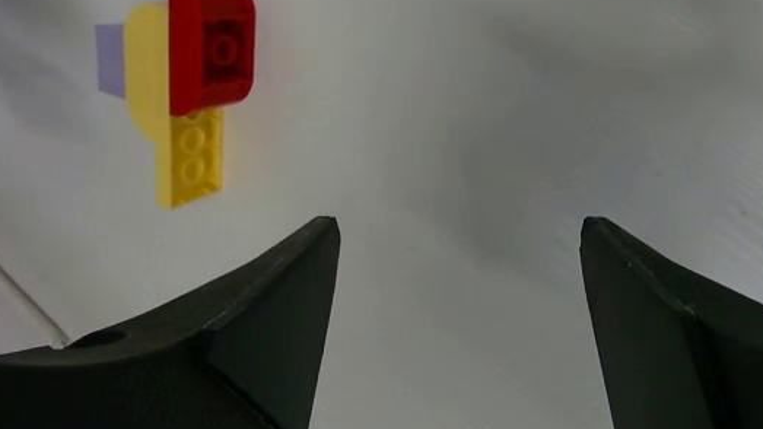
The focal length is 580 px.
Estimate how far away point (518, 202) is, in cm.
22.6
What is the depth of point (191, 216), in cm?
31.1
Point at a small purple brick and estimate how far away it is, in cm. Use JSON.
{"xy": [110, 35], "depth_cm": 26.0}
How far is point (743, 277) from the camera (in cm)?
19.7
